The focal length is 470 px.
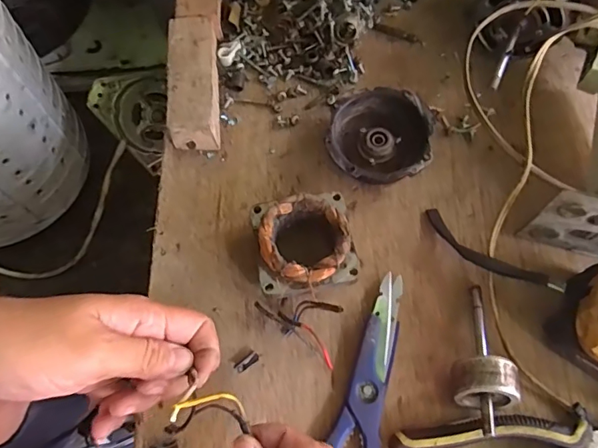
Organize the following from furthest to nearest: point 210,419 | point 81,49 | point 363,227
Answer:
point 81,49 → point 363,227 → point 210,419

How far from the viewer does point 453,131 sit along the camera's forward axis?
1.391 ft

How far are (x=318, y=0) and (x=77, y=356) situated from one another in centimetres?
37.0

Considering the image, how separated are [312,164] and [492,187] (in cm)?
15.8

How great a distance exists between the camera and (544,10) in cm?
39.8

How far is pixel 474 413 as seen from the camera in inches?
12.93

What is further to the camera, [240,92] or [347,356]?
[240,92]

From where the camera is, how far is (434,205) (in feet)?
1.31

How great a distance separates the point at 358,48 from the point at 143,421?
37.3cm

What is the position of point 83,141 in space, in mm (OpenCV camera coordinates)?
(-327, -126, 734)

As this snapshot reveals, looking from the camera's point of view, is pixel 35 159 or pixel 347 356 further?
pixel 35 159

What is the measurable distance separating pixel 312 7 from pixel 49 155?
0.41 m

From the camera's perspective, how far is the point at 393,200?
40.5 centimetres

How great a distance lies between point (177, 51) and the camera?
426mm

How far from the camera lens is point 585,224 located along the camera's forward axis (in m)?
0.34

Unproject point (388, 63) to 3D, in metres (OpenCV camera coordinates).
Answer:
(0.088, -0.159, 0.462)

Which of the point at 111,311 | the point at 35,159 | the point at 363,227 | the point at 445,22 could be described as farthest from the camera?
the point at 35,159

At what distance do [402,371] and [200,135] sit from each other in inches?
9.86

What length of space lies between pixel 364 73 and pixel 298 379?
28.8cm

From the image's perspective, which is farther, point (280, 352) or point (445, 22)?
point (445, 22)

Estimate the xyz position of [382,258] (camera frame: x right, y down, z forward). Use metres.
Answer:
(0.068, 0.028, 0.381)

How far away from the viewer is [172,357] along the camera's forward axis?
0.845 ft

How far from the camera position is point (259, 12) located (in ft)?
1.60
